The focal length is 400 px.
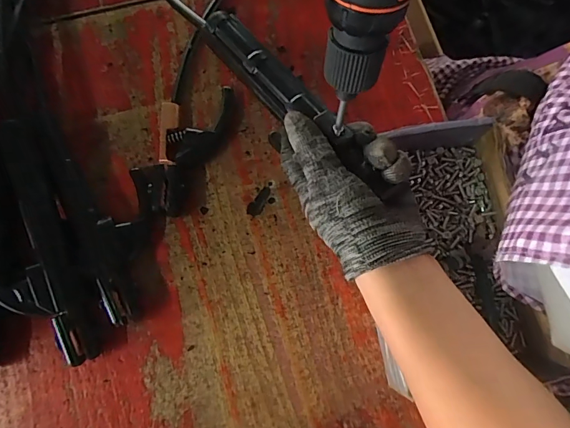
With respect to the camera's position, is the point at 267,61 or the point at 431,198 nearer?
the point at 267,61

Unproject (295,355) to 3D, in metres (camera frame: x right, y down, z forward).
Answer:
(0.009, 0.118, 0.331)

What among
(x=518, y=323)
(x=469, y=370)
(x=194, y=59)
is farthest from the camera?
(x=194, y=59)

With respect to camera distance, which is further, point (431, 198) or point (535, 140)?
point (431, 198)

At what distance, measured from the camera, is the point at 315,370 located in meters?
0.328

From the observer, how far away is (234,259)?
1.142ft

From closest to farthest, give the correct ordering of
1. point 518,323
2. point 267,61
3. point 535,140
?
point 535,140, point 267,61, point 518,323

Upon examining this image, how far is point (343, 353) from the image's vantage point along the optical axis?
1.083 ft

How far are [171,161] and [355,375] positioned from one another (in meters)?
0.241

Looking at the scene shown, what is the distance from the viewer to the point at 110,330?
0.326m

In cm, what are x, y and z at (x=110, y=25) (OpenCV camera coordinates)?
(-17.5, -18.9, 39.6)

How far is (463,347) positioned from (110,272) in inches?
10.71

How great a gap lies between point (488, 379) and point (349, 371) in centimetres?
12.4

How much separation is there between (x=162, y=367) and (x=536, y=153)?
12.62 inches

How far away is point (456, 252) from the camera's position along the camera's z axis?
0.328m

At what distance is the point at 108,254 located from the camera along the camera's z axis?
13.15 inches

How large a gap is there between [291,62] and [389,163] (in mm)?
195

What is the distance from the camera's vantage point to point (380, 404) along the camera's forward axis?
32.1 cm

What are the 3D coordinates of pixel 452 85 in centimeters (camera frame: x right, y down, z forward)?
(20.7, -15.8, 48.8)

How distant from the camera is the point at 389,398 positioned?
1.056 feet

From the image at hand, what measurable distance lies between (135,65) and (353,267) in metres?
0.297

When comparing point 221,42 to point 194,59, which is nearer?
point 221,42

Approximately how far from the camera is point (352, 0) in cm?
17.6
